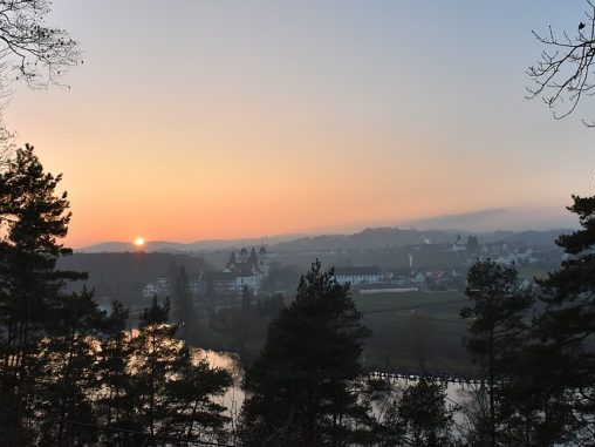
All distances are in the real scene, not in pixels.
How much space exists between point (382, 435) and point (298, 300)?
521cm

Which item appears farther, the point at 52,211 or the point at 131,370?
the point at 131,370

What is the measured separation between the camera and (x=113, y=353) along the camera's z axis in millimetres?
18578

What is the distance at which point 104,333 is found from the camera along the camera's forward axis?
66.3 ft

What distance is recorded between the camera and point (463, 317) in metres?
19.2

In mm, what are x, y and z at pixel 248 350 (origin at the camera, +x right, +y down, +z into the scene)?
(-4645, 12161, 54883)

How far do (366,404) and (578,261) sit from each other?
751 cm

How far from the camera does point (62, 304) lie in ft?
57.3

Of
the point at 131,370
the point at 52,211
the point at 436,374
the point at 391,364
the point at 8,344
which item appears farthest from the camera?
the point at 391,364

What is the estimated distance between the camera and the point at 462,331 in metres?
57.0

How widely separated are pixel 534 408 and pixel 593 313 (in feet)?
9.89

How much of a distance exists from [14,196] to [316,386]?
10.0 meters

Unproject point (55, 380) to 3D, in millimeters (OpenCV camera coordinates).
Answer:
(-6941, 4512, 16631)

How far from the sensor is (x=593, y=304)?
1194 centimetres

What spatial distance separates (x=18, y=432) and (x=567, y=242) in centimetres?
1128

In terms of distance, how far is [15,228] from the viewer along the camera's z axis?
39.1 ft

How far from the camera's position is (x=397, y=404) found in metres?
18.3

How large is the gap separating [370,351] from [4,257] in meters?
45.0

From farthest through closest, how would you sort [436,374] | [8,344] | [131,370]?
[436,374] → [131,370] → [8,344]

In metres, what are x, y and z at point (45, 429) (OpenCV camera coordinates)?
(-3.66, 2.99, 8.41)

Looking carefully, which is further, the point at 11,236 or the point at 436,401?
the point at 436,401

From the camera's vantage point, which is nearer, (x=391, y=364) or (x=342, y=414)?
(x=342, y=414)

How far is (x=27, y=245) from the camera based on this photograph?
16.1 m
